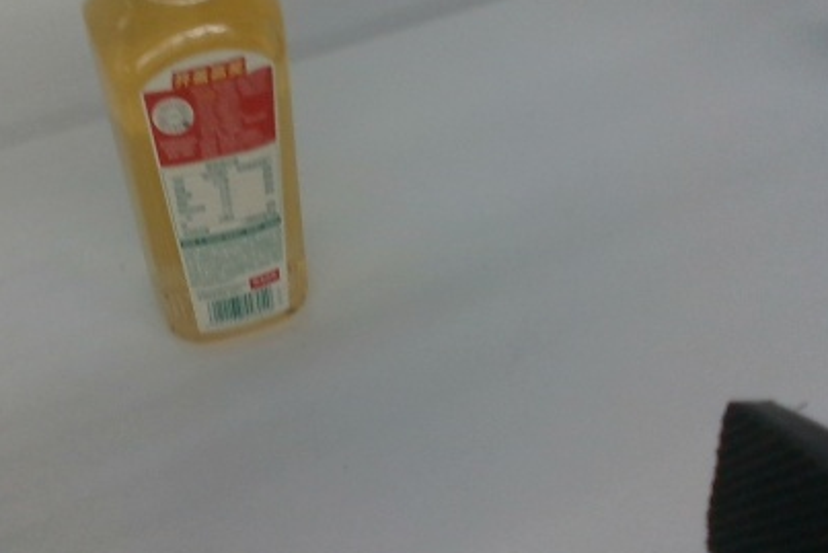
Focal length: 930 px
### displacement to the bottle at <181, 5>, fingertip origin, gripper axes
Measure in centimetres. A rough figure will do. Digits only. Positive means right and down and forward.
-4, -4, 19

